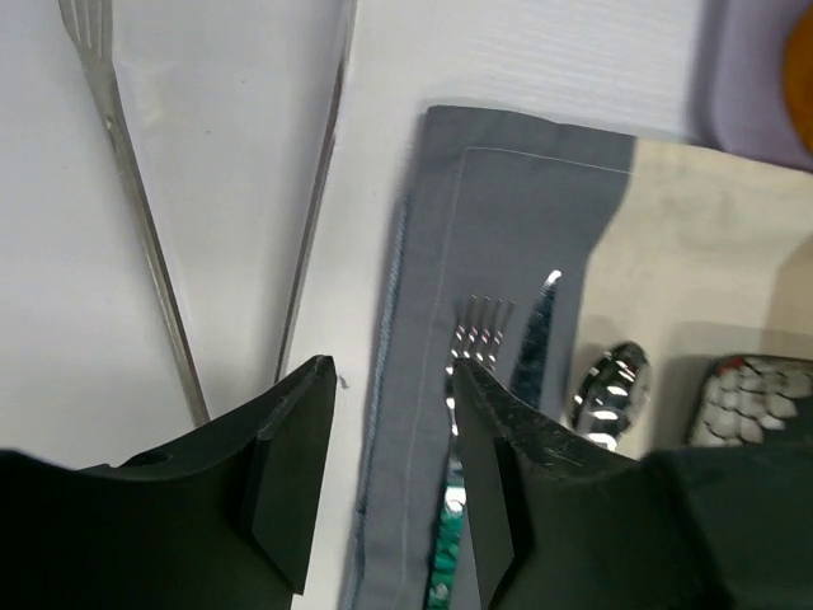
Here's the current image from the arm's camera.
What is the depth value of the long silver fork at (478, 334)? From where the picture was taken, the long silver fork at (478, 334) is about 9.9 inches away.
